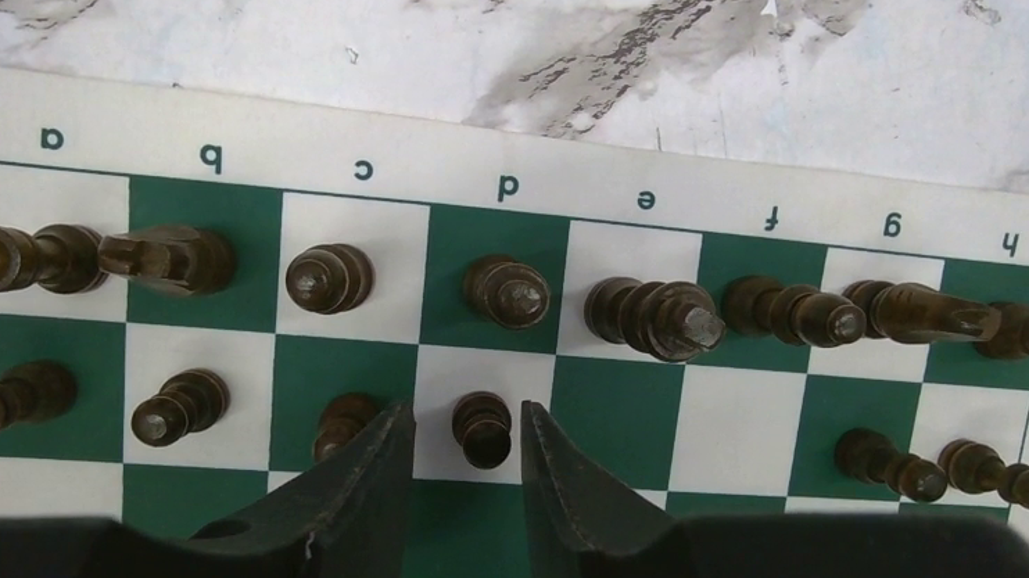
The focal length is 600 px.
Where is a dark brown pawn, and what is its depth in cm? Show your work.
Position in the image: (29, 394)
Edges: (0, 375), (13, 422)
Span in pixels = sqrt((13 - 0)**2 + (422 - 375)**2) = 49 px
Real span ~ 1.1 cm
Depth = focal length * real span / span in pixels = 600 * 1.1 / 49 = 13.5 cm
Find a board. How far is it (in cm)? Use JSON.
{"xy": [38, 150], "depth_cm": 14.5}
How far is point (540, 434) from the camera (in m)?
0.117
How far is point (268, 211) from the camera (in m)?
0.152
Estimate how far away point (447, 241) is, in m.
0.157
